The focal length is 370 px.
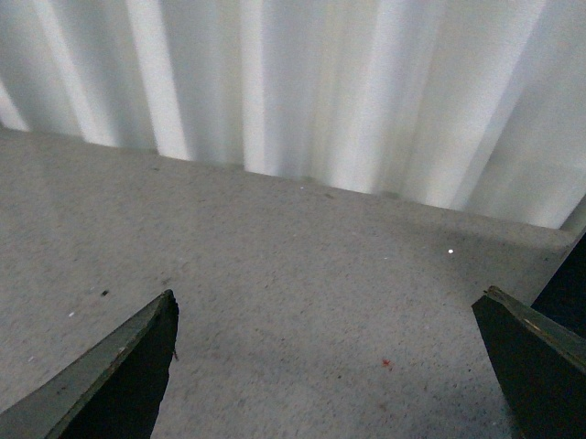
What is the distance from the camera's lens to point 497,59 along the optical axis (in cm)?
41.3

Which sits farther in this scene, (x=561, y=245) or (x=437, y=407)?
(x=561, y=245)

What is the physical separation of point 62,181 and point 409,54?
524 millimetres

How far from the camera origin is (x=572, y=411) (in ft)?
0.229

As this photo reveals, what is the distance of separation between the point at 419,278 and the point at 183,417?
0.983 ft

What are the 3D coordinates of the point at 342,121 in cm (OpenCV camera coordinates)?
(7.1, -14.7, 51.7)

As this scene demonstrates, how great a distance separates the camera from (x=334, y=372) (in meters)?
0.340

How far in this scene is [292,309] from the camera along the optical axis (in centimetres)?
39.3

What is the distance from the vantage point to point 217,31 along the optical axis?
496 mm

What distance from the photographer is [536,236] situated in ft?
1.731

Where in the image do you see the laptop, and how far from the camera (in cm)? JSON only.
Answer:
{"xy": [568, 293], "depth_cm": 31.0}

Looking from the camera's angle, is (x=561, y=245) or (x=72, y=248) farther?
(x=561, y=245)

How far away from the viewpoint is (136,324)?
8.0cm

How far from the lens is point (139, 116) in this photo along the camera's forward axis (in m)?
0.611

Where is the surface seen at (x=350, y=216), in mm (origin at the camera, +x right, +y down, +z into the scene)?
(84, -13, 534)

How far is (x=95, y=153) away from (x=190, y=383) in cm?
47.2

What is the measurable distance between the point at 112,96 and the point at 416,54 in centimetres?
46.7

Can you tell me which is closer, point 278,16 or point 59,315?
point 59,315
